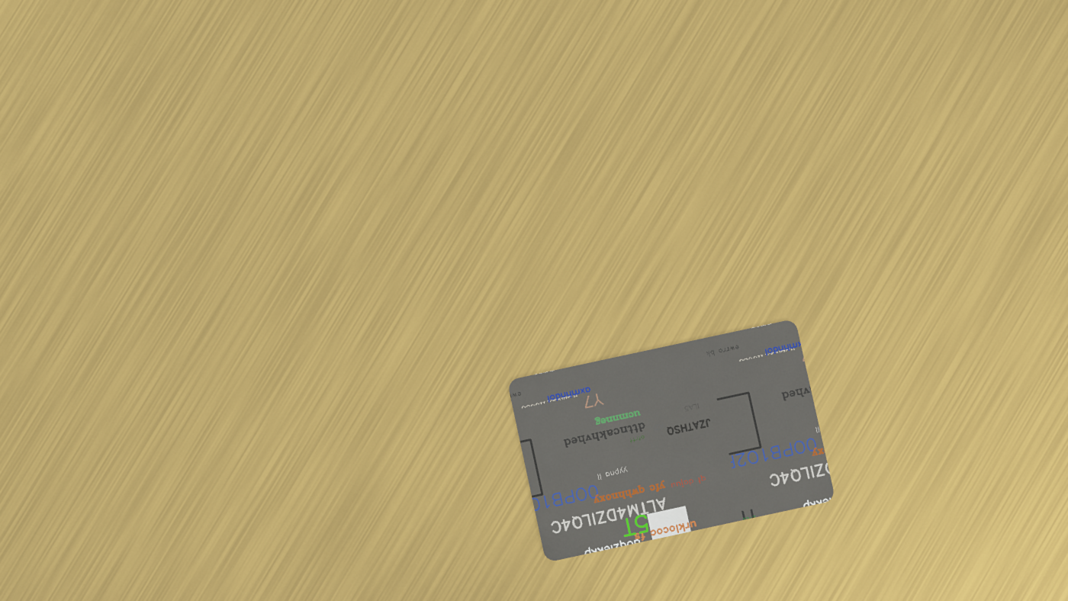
> How far from the camera would you say the card at 670,440 is? [millimetres]
668
> How far are the surface at 156,348 and the card at 670,440 from each other? [millimetres]
152
> Estimate depth: the surface at 304,519. [millimetres]
667
> Please estimate how far the surface at 960,198 lies from the surface at 658,353. [millimetres]
100
> depth of the surface at 967,403
[millimetres]
669
